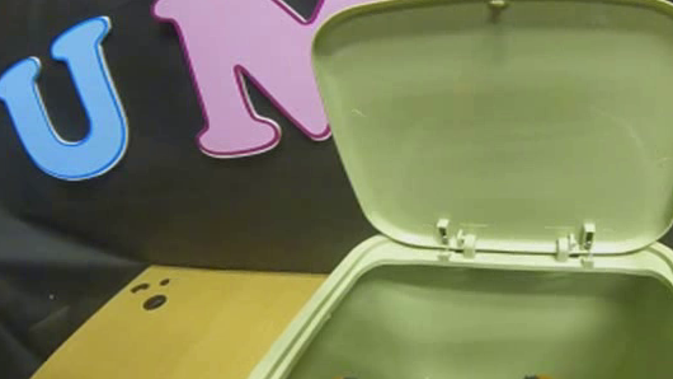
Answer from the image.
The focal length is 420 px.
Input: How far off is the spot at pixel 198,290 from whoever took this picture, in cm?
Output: Close to 79.4 cm.
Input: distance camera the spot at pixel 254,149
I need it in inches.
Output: About 19.4 in.
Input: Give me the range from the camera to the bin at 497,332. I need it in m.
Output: Looks like 0.290 m.
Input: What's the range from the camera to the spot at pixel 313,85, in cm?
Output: Somewhere near 41.7 cm.
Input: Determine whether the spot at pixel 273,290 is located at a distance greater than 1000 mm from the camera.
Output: no
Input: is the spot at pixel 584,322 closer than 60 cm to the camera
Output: yes
